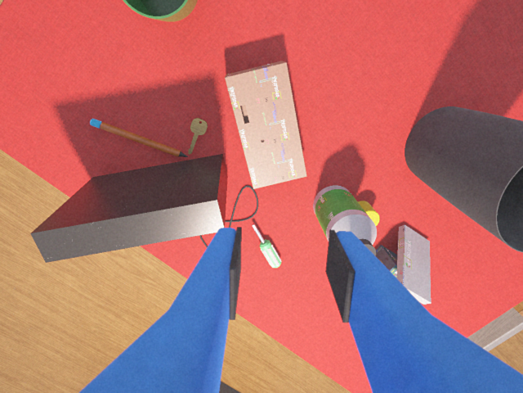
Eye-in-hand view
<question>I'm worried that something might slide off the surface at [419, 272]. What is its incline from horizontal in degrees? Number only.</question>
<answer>54</answer>
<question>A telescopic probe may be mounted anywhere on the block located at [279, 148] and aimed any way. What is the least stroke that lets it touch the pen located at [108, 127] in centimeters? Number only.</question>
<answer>8.5</answer>
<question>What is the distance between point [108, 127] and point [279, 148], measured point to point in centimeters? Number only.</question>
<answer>24.3</answer>
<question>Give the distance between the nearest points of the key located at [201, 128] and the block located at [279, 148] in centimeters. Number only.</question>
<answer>4.4</answer>
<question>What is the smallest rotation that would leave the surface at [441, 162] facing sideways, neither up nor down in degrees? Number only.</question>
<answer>1</answer>
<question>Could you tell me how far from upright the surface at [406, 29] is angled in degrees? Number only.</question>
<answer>90</answer>
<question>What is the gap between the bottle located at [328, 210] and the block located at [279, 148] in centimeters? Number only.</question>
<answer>5.6</answer>
